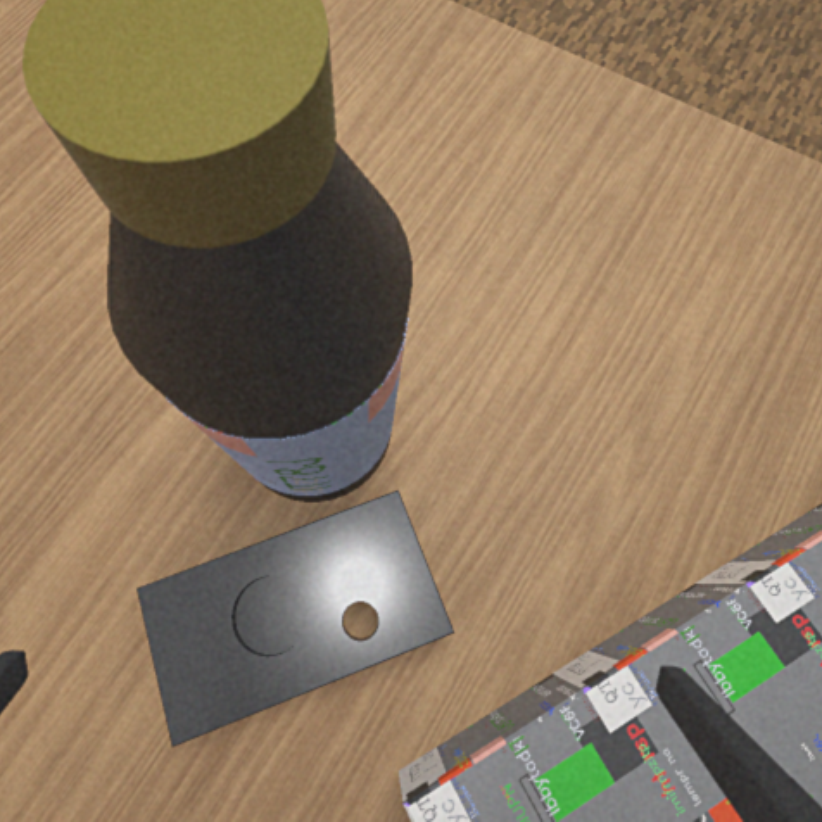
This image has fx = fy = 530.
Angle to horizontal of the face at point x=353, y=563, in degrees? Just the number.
0
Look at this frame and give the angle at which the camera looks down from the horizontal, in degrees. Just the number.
72
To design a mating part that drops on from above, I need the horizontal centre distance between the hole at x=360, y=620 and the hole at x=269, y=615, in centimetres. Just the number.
2.6
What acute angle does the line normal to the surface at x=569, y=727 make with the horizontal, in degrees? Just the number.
90
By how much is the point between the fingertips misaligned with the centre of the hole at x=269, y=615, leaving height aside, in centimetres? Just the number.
2.5
